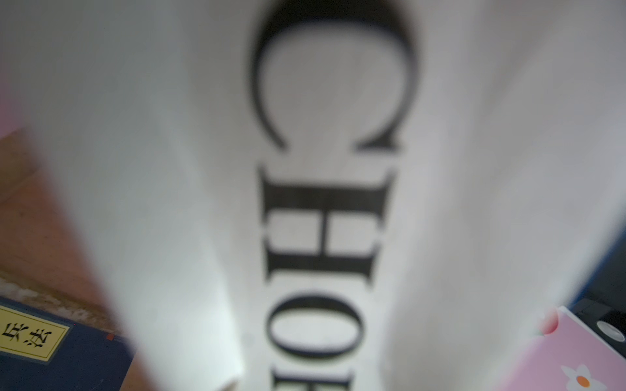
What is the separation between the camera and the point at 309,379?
95mm

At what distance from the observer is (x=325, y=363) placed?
0.10m

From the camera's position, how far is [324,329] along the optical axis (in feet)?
0.31

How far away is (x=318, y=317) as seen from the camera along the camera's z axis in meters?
0.10
